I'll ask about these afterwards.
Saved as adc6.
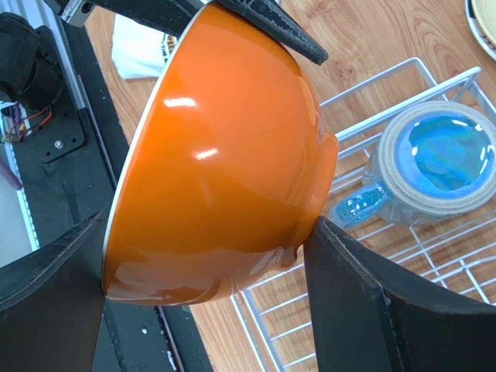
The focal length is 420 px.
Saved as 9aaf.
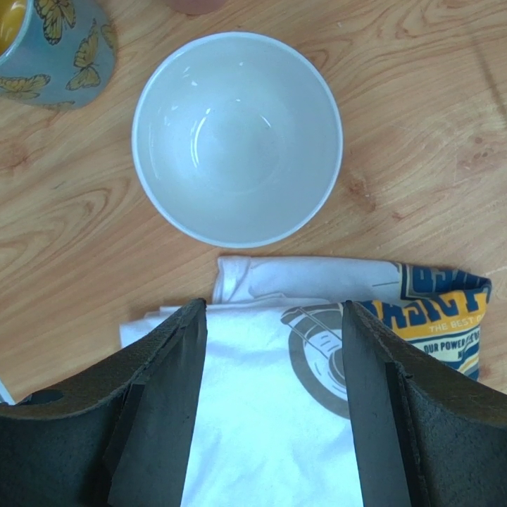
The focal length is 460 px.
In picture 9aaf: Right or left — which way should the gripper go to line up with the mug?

Left

